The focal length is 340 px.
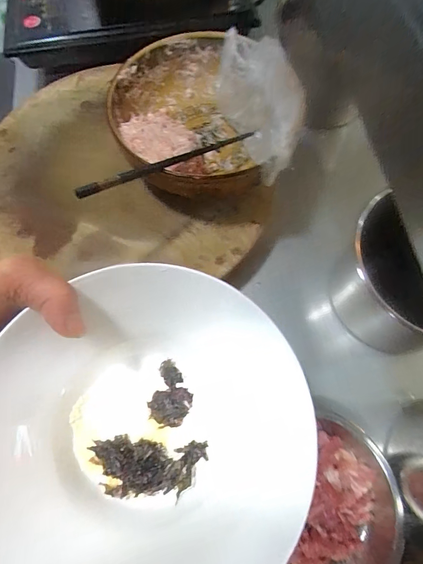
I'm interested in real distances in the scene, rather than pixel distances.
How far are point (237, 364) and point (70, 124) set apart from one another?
36.4 cm

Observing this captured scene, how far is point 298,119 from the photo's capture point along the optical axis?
1.058 feet

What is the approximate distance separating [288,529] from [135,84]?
0.42 meters

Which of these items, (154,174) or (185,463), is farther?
(154,174)

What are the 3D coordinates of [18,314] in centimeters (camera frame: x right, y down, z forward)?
(-11.6, 2.0, 20.6)

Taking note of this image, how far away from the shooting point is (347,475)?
0.31m

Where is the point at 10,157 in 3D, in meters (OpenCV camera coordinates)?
(-0.234, -0.145, 0.397)

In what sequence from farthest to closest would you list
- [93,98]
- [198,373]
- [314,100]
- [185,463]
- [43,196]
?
[314,100] → [93,98] → [43,196] → [198,373] → [185,463]

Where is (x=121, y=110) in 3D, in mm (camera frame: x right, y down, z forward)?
(-95, -181, 361)

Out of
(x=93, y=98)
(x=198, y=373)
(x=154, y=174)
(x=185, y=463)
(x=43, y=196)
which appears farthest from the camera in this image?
(x=93, y=98)

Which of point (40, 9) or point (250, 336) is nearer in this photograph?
point (250, 336)

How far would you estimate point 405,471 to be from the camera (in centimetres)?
29.6

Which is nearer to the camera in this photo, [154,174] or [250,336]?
[250,336]

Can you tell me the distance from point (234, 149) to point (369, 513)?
37.9 cm

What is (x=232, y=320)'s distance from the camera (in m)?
0.24

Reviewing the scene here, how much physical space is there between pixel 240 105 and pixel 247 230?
13.9 cm

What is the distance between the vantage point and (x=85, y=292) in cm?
22.6

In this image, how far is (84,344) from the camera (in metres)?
0.24

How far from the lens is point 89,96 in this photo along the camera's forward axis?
1.391 ft

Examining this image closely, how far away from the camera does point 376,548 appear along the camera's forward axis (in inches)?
11.27

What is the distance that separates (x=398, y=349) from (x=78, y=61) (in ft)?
1.76

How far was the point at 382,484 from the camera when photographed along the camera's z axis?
31.0 cm

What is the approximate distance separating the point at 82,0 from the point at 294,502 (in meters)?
0.72
